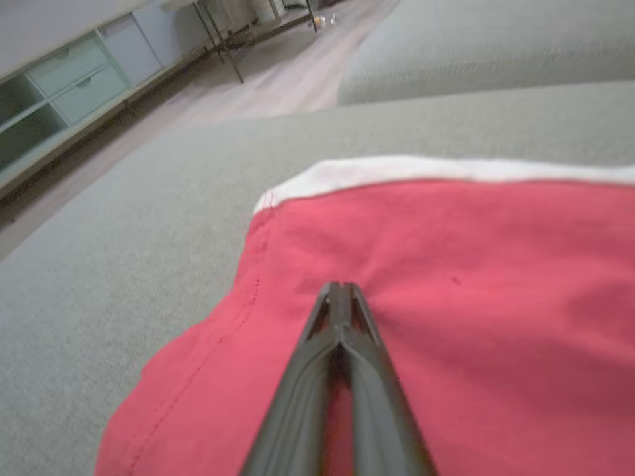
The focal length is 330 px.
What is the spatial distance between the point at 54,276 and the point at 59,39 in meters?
2.35

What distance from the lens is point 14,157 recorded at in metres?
1.73

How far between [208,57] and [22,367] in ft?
9.91

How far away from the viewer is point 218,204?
26.1 cm

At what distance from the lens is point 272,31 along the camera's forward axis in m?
2.17

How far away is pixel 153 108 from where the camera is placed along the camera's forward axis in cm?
219.0

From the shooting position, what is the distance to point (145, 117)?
2093 mm

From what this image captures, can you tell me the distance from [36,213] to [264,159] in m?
1.80

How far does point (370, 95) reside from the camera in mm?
476

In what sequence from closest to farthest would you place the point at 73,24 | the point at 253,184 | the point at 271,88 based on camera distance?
the point at 253,184
the point at 271,88
the point at 73,24

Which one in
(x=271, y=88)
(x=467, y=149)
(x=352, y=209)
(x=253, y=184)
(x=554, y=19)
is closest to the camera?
(x=352, y=209)

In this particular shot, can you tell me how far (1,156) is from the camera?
5.541 ft

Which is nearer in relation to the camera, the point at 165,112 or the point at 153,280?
the point at 153,280

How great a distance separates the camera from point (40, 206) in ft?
5.35

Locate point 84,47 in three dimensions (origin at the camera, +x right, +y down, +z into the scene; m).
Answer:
(-1.216, -0.993, 1.801)

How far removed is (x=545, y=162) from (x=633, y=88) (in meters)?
0.11

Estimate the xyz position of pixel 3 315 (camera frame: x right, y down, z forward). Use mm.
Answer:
(-259, 64, 270)

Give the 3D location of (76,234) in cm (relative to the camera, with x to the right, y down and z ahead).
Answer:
(-23.4, -0.3, 32.7)

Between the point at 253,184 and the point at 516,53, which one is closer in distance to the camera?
the point at 253,184

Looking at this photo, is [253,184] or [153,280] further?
[253,184]

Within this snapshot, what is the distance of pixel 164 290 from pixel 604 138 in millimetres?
270

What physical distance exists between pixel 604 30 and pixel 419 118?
0.888 ft

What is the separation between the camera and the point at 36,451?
0.16 m
